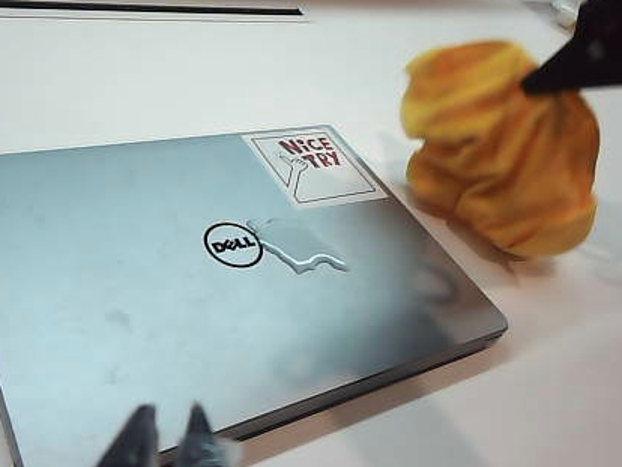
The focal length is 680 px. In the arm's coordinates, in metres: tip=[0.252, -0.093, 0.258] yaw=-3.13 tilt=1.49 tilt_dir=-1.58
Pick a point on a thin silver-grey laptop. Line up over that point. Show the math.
Thin silver-grey laptop: at (244, 277)
Where the gripper would land: below the picture
Error right in the picture ≈ 0.061 m
Error up in the picture ≈ 0.257 m
Picture right, in the arm's axes = (cos(yaw), sin(yaw)) = (cos(-3.13), sin(-3.13)) = (-1.000, -0.012)
Picture up, in the arm's axes = (-sin(yaw), cos(yaw)) = (0.012, -1.000)
Move = error right × picture right + error up × picture up = 0.061 × (-1.000, -0.012) + 0.257 × (0.012, -1.000) = (-0.058, -0.258) m
Target = tip + move = (0.252, -0.093) + (-0.058, -0.258) = (0.194, -0.351) m
Distance to move = √((-0.058)² + (-0.258)²) = 0.264 m
Already lined up (within 0.02 m)? 0.264 ≥ 0.02, so no
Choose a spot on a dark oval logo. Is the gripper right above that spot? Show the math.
Dark oval logo: at (233, 244)
Where the gripper would land: below the picture
Error right in the picture ≈ 0.053 m
Error up in the picture ≈ 0.284 m
Picture right, in the arm's axes = (cos(yaw), sin(yaw)) = (cos(-3.13), sin(-3.13)) = (-1.000, -0.012)
Picture up, in the arm's axes = (-sin(yaw), cos(yaw)) = (0.012, -1.000)
Move = error right × picture right + error up × picture up = 0.053 × (-1.000, -0.012) + 0.284 × (0.012, -1.000) = (-0.050, -0.285) m
Target = tip + move = (0.252, -0.093) + (-0.050, -0.285) = (0.202, -0.378) m
Distance to move = √((-0.050)² + (-0.285)²) = 0.289 m
Lined up (within 0.02 m)? 0.289 ≥ 0.02, so no
